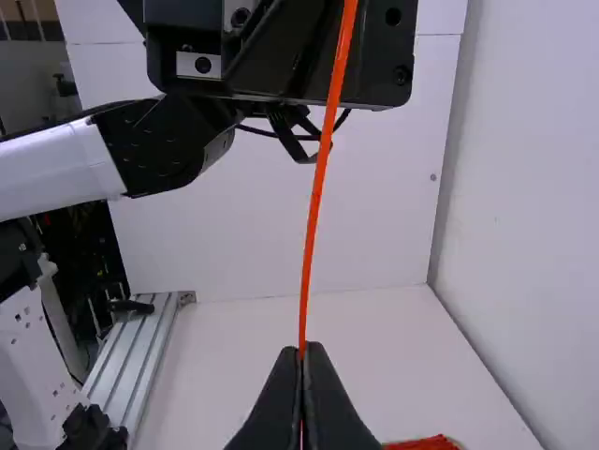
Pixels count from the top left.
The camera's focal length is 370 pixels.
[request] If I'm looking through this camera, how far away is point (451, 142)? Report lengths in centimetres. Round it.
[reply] Estimated at 86 centimetres.
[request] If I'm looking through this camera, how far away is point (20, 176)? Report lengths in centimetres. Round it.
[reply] Estimated at 25 centimetres.
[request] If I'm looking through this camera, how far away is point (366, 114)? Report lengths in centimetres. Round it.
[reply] Estimated at 79 centimetres.
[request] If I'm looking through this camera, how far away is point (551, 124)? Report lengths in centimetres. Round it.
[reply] Estimated at 57 centimetres.
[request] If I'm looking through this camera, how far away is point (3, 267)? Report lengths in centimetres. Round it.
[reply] Estimated at 33 centimetres.
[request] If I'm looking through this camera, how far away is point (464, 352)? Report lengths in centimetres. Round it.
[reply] Estimated at 78 centimetres.
